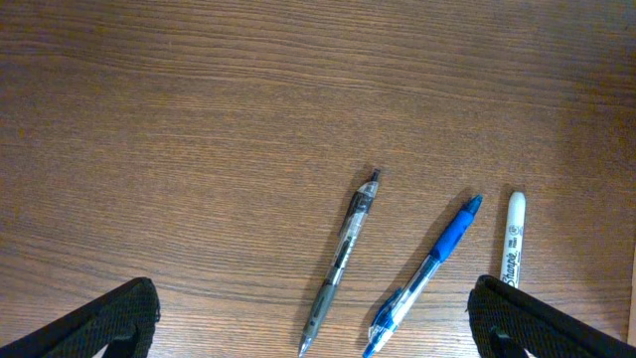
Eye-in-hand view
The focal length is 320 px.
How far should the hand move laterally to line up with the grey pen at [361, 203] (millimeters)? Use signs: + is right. 31
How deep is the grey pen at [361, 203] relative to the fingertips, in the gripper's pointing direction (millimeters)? 131
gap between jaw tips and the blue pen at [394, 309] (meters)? 0.158
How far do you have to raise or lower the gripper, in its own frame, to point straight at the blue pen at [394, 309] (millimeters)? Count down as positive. 113
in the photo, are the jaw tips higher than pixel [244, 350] yes
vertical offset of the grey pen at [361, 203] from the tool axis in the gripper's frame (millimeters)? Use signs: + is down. 45
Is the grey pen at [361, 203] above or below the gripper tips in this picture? above
